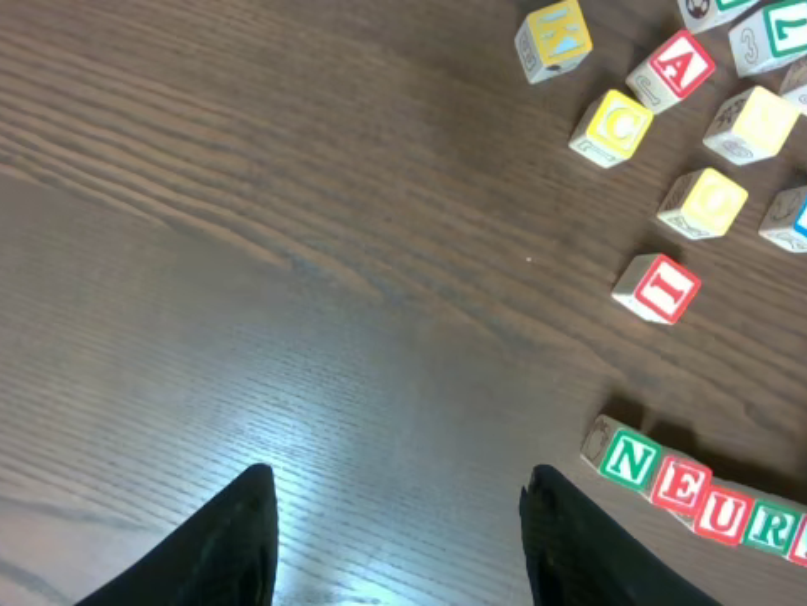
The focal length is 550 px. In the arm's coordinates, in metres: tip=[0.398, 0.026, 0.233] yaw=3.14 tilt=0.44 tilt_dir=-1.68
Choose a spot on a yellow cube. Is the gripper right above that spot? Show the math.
Yellow cube: pixel (606, 137)
Going straight down, the gripper lands at: (374, 349)
Gap right in the picture ≈ 0.128 m
Gap up in the picture ≈ 0.123 m
Picture right, in the arm's axes = (cos(yaw), sin(yaw)) = (cos(3.14), sin(3.14)) = (-1.000, 0.002)
Picture up, in the arm's axes = (-sin(yaw), cos(yaw)) = (-0.002, -1.000)
Move = gap right × picture right + gap up × picture up = 0.128 × (-1.000, 0.002) + 0.123 × (-0.002, -1.000) = (-0.128, -0.123) m
Goal = tip + move = (0.398, 0.026) + (-0.128, -0.123) = (0.270, -0.097) m
Length of the move = √((-0.128)² + (-0.123)²) = 0.178 m
Lined up (within 0.02 m)? 0.178 ≥ 0.02, so no
